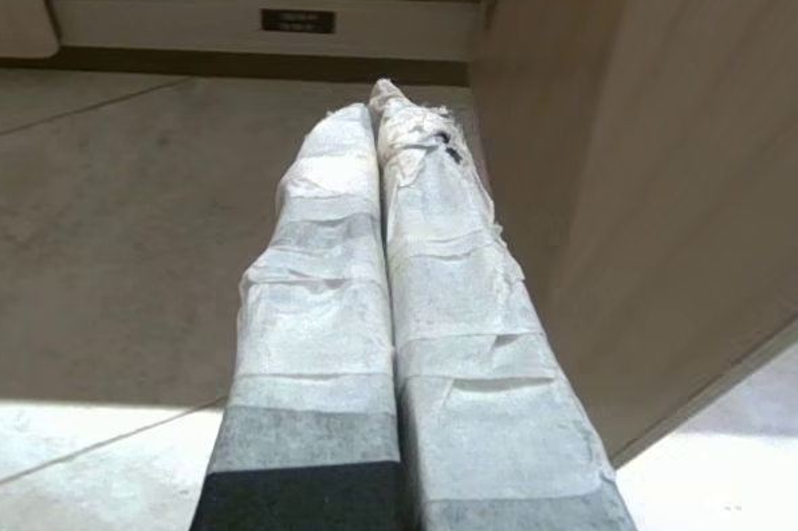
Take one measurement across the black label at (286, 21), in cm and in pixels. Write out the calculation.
Actual size ≈ 6.9 cm
Edges: (261, 20), (334, 23)
Apparent size = √((334 - 261)² + (23 - 20)²) = 73 px
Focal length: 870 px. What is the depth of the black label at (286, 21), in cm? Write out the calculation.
Depth = focal length · actual size / apparent size = 870 · 6.9 / 73 = 82.2 cm
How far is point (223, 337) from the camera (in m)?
0.755
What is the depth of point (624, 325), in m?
0.503
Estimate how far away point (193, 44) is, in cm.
85.8
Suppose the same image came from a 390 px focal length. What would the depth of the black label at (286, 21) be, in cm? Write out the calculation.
Depth = focal length · actual size / apparent size = 390 · 6.9 / 73 = 36.9 cm
